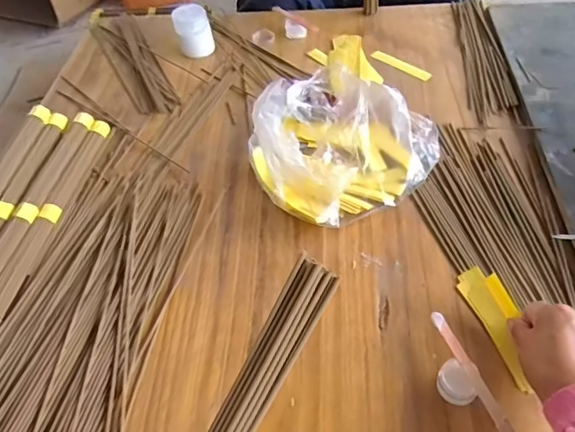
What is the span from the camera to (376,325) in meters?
0.472

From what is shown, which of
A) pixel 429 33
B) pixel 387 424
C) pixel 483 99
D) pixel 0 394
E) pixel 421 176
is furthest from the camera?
pixel 429 33

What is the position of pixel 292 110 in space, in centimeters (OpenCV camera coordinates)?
(0.9, -13.9, 64.0)

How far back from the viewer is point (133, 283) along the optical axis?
529 millimetres

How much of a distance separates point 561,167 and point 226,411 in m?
0.497

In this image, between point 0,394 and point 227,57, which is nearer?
point 0,394

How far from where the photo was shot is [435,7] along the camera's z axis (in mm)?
836

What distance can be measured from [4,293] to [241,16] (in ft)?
2.002

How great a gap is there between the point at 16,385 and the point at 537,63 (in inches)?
30.04

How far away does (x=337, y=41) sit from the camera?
2.614 ft

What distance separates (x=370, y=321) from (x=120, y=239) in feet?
0.972

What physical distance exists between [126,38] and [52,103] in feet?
0.578

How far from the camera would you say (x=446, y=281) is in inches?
19.32

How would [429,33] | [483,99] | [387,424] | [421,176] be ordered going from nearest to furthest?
[387,424]
[421,176]
[483,99]
[429,33]

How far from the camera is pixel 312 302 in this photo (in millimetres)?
252

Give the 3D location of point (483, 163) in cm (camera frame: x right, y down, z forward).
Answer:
(25.3, -6.8, 59.2)

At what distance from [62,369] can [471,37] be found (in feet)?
2.416

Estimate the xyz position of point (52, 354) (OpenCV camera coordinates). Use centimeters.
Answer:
(-22.2, 13.3, 48.5)

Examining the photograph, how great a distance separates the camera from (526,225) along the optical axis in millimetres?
519

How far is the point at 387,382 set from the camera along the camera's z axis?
1.428ft

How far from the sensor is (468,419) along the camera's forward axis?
0.402 metres

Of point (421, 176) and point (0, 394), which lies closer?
point (0, 394)

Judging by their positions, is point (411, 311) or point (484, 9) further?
point (484, 9)
